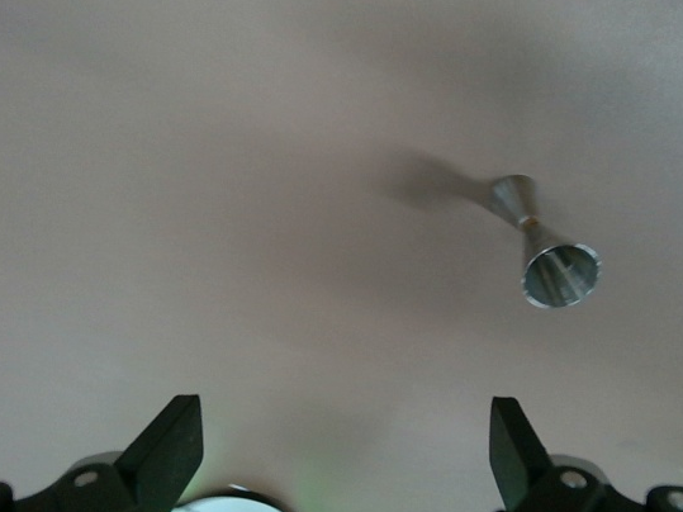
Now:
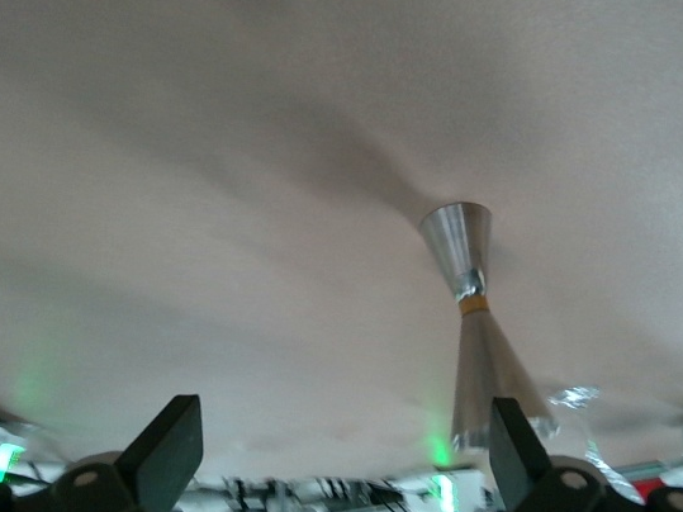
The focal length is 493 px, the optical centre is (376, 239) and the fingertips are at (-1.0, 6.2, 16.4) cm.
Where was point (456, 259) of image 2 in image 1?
[514, 208]
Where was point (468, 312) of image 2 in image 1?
[526, 228]
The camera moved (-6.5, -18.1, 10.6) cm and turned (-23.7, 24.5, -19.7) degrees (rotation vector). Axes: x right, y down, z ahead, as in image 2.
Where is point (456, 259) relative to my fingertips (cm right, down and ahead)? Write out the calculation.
Same point in image 1: (514, 208)
Lens distortion: small
Corrected for the turn = (514, 208) rotated by (23.7, -24.5, 19.7) degrees = (344, 7)
Disparity in y = 7 - 259 = -252 px
Pixels from centre = 7 - 239 = -232 px
Depth = (focal length * move down - pixels from centre * move ahead) / disparity = (493 * (-18.1) - (-232) * 10.6) / (-252) = (-8923.3 - (-2459.2)) / (-252) = -6464.1 / (-252) = 25.7 cm
Right of the camera = (x - centre x) * depth / focal length = (456 - 376) * 25.7 / 493 = 4.2 cm
Down from the camera = (y - centre y) * depth / focal length = (259 - 239) * 25.7 / 493 = 1.0 cm
From the fingertips = (right, down, depth) - fingertips = (4.2, 1.0, 25.7) - (-1.0, 6.2, 16.4) = (5.2, -5.2, 9.3) cm
Between the fingers? no
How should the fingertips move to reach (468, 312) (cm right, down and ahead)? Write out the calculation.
Same point in image 1: (526, 228)
Lens distortion: small
Corrected for the turn = (526, 228) rotated by (23.7, -24.5, 19.7) degrees = (347, 34)
Disparity in y = 34 - 312 = -278 px
Pixels from centre = 34 - 239 = -205 px
Depth = (focal length * move down - pixels from centre * move ahead) / disparity = (493 * (-18.1) - (-205) * 10.6) / (-278) = (-8923.3 - (-2173)) / (-278) = -6750.3 / (-278) = 24.3 cm
Right of the camera = (x - centre x) * depth / focal length = (468 - 376) * 24.3 / 493 = 4.5 cm
Down from the camera = (y - centre y) * depth / focal length = (312 - 239) * 24.3 / 493 = 3.6 cm
From the fingertips = (right, down, depth) - fingertips = (4.5, 3.6, 24.3) - (-1.0, 6.2, 16.4) = (5.5, -2.6, 7.9) cm
Between the fingers? no
